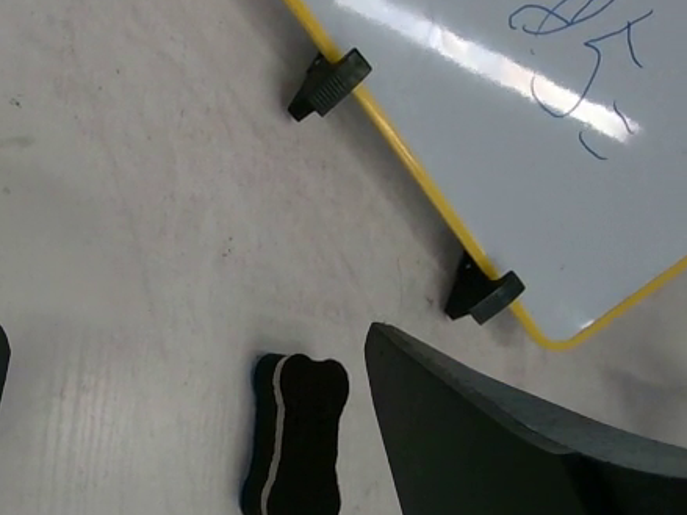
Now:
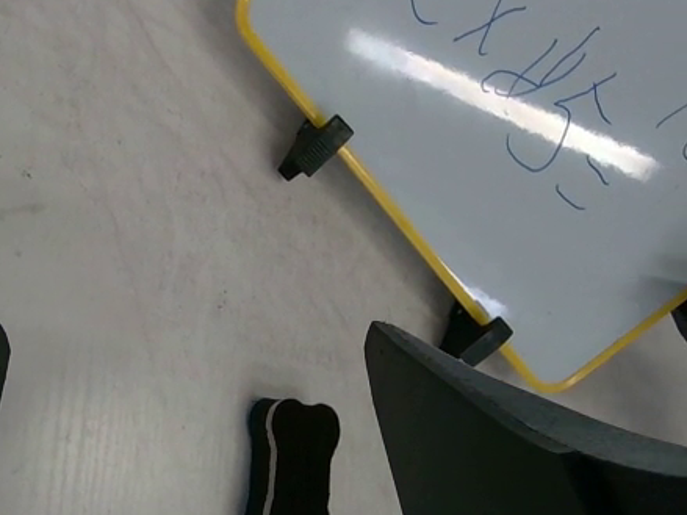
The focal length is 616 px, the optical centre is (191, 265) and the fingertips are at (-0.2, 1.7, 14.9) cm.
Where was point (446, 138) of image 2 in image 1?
[468, 79]
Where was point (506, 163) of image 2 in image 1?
[528, 108]
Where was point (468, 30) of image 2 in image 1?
out of view
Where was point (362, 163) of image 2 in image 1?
[376, 104]
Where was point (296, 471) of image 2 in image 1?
[304, 431]
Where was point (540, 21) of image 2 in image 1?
out of view
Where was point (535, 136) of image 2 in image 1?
[562, 79]
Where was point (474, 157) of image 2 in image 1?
[496, 100]
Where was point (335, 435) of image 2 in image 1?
[344, 392]
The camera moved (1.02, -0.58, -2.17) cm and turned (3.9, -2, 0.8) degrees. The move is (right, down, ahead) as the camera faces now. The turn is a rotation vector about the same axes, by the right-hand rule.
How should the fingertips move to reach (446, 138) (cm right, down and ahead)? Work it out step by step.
In image 1: (468, 79)
Lens distortion: small
Without the rotation = (468, 79) rotated by (-3.9, 2, -0.8) degrees = (487, 117)
Disparity in x = 487 - 446 = 41 px
Pixels from centre = 487 - 191 = 296 px
Depth = (focal length · move right - pixels from centre · move ahead) / disparity = (616 · 1.02 - 296 · (-2.17)) / 41 = (628.32 - (-642.32)) / 41 = 1270.64 / 41 = 31.0 cm
Right of the camera = (x - centre x) · depth / focal length = (446 - 191) · 31.0 / 616 = 12.8 cm
Down from the camera = (y - centre y) · depth / focal length = (138 - 265) · 31.0 / 616 = -6.4 cm
Offset = (right, down, depth) - fingertips = (12.8, -6.4, 31.0) - (-0.2, 1.7, 14.9) = (13.0, -8.1, 16.1) cm
Would the fingertips close on that exact spot? no
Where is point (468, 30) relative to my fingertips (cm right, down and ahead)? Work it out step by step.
In image 1: out of view, so can't triangulate
Depth ≈ 29.6 cm
Right of the camera ≈ 13.5 cm
Down from the camera ≈ -11.4 cm
Offset = (right, down, depth) - fingertips = (13.5, -11.4, 29.6) - (-0.2, 1.7, 14.9) = (13.7, -13.1, 14.7) cm
Would the fingertips close on that exact spot? no
